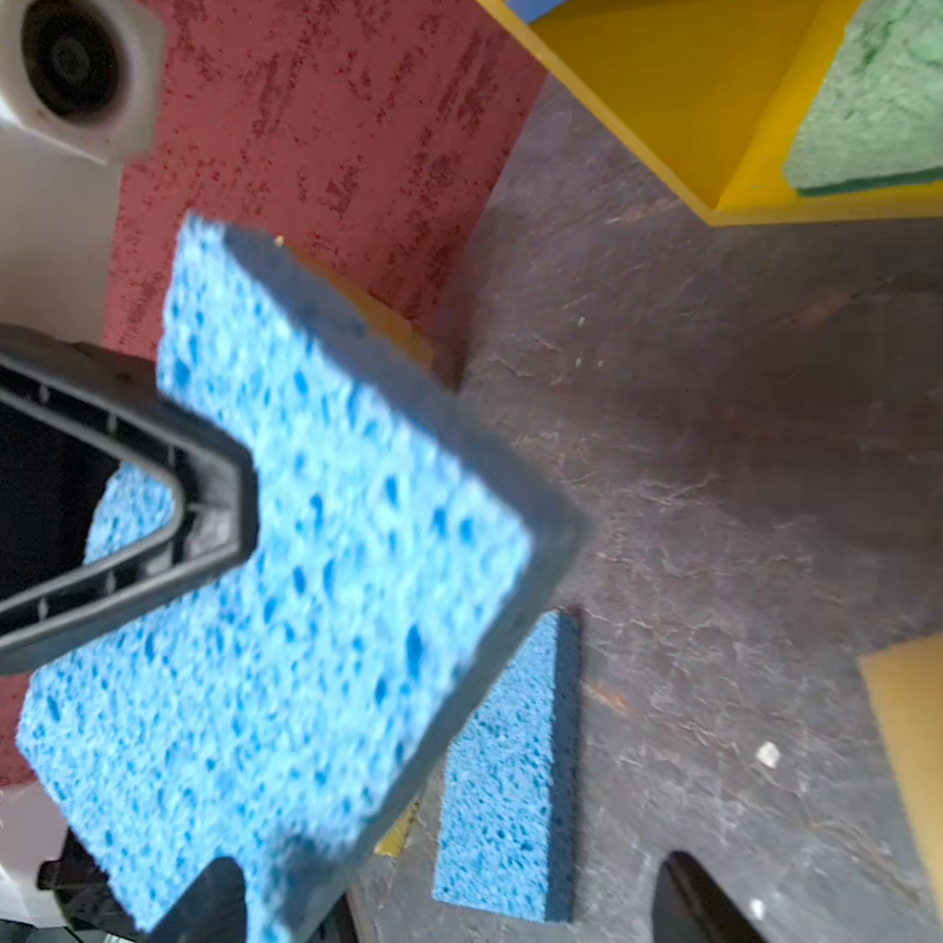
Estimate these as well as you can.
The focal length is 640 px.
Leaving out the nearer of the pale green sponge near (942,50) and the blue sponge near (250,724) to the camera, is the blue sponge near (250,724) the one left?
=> no
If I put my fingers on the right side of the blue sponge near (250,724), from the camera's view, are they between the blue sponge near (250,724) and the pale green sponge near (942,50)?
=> yes
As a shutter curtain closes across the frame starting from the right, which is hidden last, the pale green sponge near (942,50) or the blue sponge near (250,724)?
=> the blue sponge
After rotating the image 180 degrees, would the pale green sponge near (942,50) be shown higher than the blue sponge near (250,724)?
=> no
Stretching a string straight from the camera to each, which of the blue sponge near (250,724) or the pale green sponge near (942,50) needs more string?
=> the pale green sponge
